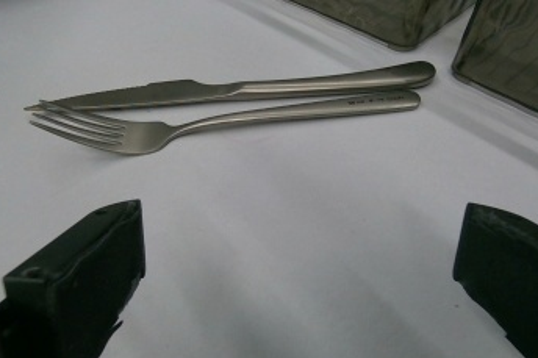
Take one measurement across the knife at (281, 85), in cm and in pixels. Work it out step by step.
Real size ~ 21.4 cm
Endpoints: (58, 103), (434, 74)
Apparent size = sqrt((434 - 58)**2 + (103 - 74)**2) = 377 px
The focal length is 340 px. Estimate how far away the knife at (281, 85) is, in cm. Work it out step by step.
Depth = focal length * real size / apparent size = 340 * 21.4 / 377 = 19.3 cm
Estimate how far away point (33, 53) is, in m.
0.244
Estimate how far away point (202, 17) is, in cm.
25.1
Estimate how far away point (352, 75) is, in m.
0.188
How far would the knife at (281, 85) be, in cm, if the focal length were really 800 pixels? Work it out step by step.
Depth = focal length * real size / apparent size = 800 * 21.4 / 377 = 45.4 cm
